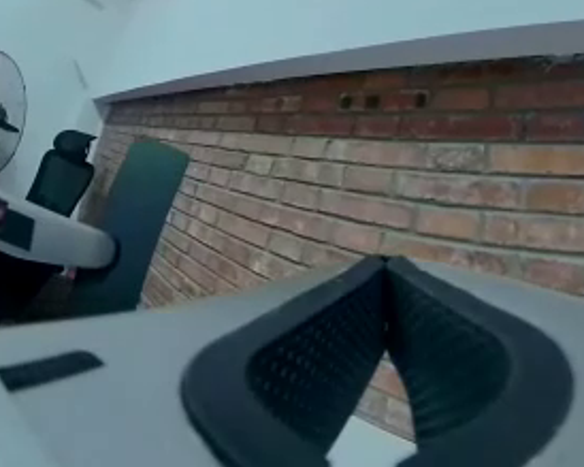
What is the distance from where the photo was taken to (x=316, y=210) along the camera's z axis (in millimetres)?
724

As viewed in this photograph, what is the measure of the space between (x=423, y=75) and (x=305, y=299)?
607 mm

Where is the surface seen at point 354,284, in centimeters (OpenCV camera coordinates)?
(1.8, 1.6, 10.2)

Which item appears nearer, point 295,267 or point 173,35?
point 295,267

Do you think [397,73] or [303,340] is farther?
[397,73]

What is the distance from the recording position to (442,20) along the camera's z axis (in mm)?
377

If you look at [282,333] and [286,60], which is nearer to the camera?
[282,333]

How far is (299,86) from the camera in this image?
0.806 metres

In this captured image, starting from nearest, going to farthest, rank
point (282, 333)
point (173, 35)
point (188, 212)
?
1. point (282, 333)
2. point (188, 212)
3. point (173, 35)

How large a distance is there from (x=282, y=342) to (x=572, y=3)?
0.492 meters

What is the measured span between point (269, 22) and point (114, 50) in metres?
2.151

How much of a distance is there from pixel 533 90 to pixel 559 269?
0.295 meters

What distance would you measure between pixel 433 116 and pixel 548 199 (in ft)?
0.851

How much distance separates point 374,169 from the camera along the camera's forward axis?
2.044 ft

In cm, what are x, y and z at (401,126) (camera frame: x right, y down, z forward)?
(21.2, -20.1, 58.0)

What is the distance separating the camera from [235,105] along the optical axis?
101.8 cm

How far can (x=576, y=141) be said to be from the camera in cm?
35.1

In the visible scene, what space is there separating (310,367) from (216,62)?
97.5cm

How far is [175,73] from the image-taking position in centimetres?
109.5

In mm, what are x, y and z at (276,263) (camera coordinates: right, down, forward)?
(-37, 69, 797)

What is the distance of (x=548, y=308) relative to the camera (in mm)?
72

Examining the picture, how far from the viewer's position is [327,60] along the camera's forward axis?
599 mm

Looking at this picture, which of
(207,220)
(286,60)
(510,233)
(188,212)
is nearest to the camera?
(510,233)
